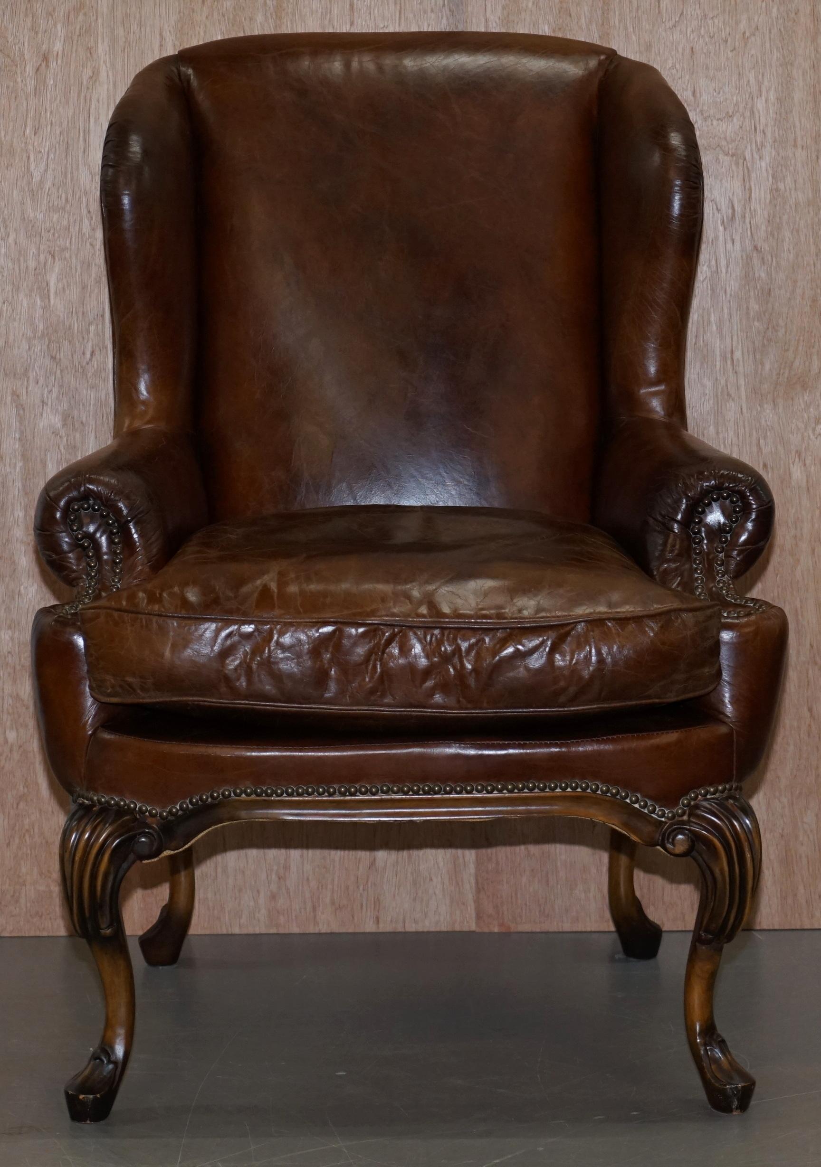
**Question:** Which is bigger in real life, the brass stud trim at pixel (409,790) or the carved wooden cabriole leg at pixel (715,928)?
**Answer:** brass stud trim

**Question:** Out of the leather armchair backrest at pixel (388,266) and the carved wooden cabriole leg at pixel (715,928), which one is the farther away?
**Answer:** leather armchair backrest

**Question:** Tell me if the leather armchair backrest at pixel (388,266) is wider than 0.3m.
**Answer:** yes

**Question:** Check whether the brown leather wingback armchair at pixel (402,482) measures more than 0.4m from side to side.
**Answer:** yes

